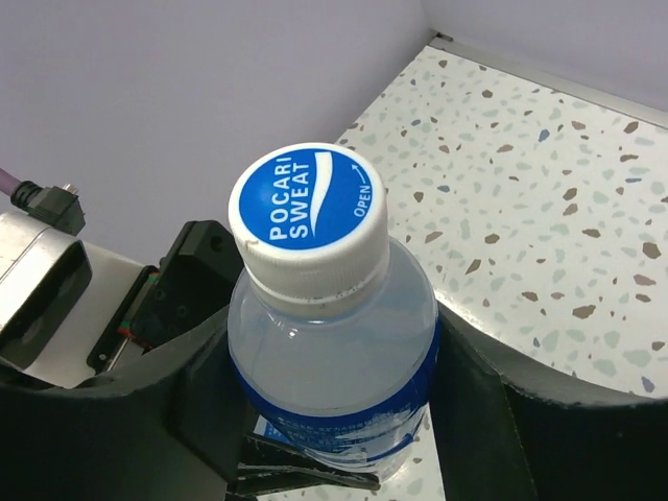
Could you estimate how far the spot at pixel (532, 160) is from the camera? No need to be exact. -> approximately 57cm
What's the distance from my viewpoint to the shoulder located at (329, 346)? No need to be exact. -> approximately 9cm
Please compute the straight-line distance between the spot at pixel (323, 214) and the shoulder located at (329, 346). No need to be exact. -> approximately 3cm
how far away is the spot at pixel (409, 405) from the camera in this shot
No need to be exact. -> approximately 11cm
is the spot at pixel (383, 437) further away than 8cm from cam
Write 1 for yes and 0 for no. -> 1
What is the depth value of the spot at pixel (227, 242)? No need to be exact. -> approximately 20cm
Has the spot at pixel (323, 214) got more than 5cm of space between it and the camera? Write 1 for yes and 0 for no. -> 1
